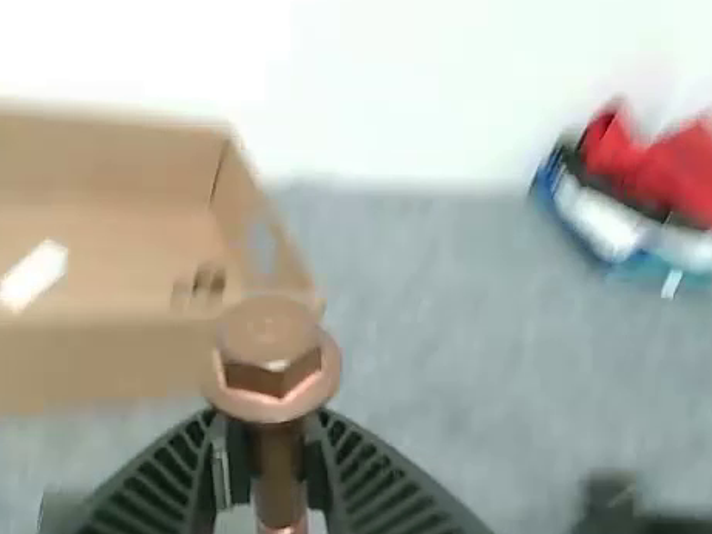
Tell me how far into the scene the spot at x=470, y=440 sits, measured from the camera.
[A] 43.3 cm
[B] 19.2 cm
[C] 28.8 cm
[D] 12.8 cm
A

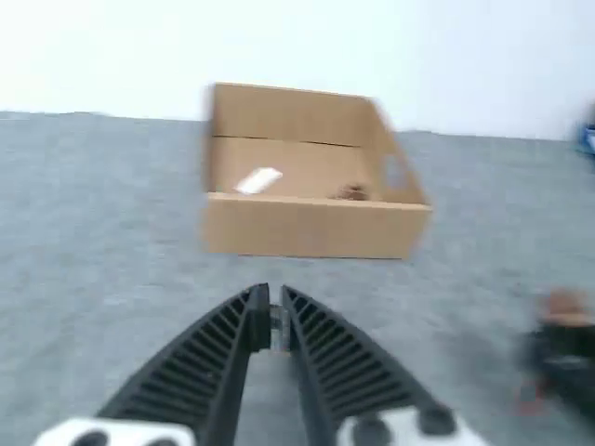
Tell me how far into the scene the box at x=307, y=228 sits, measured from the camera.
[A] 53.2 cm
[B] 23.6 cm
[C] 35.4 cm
C

